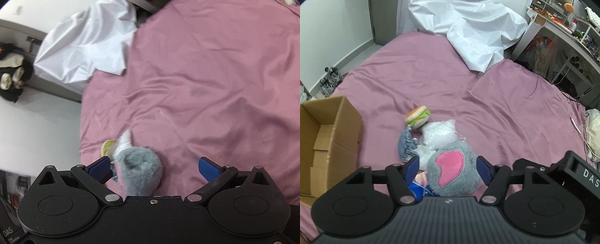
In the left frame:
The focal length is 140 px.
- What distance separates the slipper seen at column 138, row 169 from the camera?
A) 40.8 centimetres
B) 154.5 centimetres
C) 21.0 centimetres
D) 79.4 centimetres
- C) 21.0 centimetres
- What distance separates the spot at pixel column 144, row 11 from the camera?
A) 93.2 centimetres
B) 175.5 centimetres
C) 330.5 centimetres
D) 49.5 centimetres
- D) 49.5 centimetres
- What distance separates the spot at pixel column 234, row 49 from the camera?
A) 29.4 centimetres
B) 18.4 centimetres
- B) 18.4 centimetres
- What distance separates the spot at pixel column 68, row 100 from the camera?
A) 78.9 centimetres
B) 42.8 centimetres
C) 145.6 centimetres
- C) 145.6 centimetres
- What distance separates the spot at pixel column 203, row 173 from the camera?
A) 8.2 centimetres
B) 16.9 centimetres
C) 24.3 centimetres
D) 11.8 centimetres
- D) 11.8 centimetres
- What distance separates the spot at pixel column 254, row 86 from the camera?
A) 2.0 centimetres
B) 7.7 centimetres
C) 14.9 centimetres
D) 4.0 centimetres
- C) 14.9 centimetres
